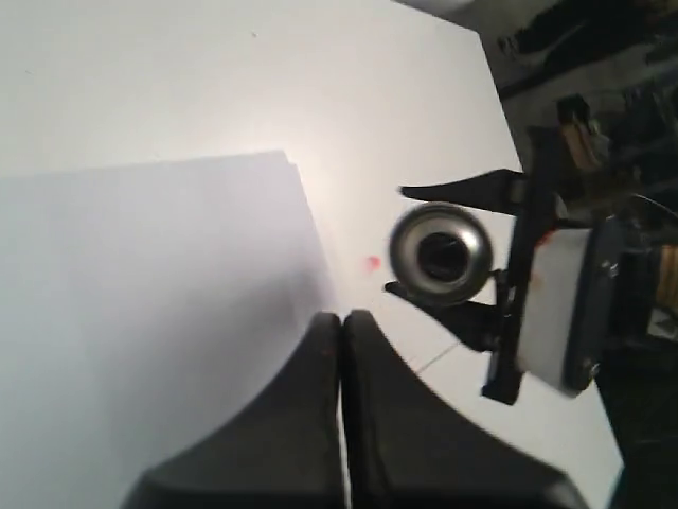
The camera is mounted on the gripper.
I'd like the distance from the camera to the spot at <154, 440>. [cm]
Answer:
29.7 cm
I'd like the distance from the camera to the spot at <589, 428>. [cm]
Answer:
81.4 cm
I'd like the distance from the camera to the spot at <547, 440>. [cm]
Answer:
68.3 cm
I'd like the distance from the camera to the spot at <248, 386>. [cm]
Answer:
35.2 cm
I'd like the distance from the camera to the spot at <112, 493>. [cm]
Answer:
27.6 cm
I'd like the distance from the camera to the spot at <57, 191>. [cm]
Answer:
28.2 cm
